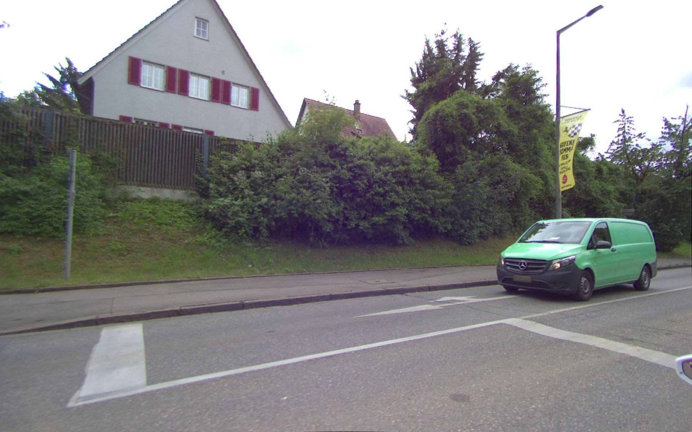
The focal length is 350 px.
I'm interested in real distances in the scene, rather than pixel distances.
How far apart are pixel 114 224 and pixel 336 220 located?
21.7ft

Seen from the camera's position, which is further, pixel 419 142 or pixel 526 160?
pixel 526 160

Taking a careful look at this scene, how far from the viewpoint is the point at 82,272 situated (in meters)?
7.98

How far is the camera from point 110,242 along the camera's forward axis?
30.3 ft

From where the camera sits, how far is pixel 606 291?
860 cm

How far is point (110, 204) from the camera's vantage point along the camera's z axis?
10656 mm

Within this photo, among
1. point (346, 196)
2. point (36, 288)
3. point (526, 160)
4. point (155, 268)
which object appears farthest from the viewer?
point (526, 160)

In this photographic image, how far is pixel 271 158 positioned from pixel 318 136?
1.76m

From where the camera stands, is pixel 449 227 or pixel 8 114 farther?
pixel 449 227

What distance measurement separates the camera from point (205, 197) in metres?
11.3

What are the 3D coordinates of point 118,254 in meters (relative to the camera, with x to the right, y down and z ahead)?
(-5.87, 0.87, 9.03)

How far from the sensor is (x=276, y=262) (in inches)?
403

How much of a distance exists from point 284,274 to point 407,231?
721cm

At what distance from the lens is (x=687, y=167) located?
80.3 ft

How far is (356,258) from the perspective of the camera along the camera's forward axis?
1171cm

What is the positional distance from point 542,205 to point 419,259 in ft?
44.4

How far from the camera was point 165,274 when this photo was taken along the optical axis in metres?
8.36

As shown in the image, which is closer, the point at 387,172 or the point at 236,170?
the point at 236,170

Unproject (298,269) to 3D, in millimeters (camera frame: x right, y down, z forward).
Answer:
(-1407, 1380, 10010)

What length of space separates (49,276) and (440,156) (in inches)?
621

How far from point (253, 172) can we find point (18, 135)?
6546 mm

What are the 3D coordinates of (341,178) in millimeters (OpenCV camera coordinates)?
(-240, -1293, 11842)

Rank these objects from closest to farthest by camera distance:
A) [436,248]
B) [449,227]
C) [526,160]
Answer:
[436,248] → [449,227] → [526,160]
